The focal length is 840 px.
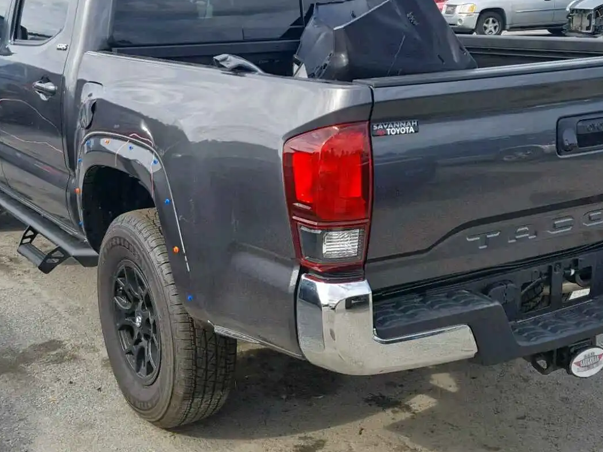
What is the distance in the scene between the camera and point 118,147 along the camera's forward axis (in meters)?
3.45

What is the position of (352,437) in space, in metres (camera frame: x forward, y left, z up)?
(3.56, -0.21, -0.89)

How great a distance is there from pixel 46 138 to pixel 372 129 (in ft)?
7.63

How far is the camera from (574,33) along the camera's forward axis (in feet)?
60.7

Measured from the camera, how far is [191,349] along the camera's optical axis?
3253 mm

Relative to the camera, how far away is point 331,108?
97.3 inches

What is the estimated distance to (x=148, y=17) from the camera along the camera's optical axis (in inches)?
159

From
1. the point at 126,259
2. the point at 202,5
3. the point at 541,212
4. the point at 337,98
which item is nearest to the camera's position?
the point at 337,98

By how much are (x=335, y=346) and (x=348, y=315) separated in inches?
4.4

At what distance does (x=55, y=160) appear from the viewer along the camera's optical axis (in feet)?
13.9

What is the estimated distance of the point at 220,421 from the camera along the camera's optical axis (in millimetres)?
3708

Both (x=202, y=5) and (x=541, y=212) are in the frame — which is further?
(x=202, y=5)

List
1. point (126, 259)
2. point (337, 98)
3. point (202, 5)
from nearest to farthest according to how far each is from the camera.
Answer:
point (337, 98), point (126, 259), point (202, 5)

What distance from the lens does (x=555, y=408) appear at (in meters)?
3.74

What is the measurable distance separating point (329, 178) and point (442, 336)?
637 mm

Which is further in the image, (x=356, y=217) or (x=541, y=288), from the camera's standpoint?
(x=541, y=288)

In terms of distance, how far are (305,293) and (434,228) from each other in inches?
18.4

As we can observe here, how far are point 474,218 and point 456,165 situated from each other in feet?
0.69

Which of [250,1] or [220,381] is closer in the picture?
[220,381]

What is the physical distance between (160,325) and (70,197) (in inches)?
43.4

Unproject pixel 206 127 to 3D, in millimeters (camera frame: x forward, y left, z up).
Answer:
(2936, 330, 343)

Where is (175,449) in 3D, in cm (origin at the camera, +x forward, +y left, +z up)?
(350, 51, -92)

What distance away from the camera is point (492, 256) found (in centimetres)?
286
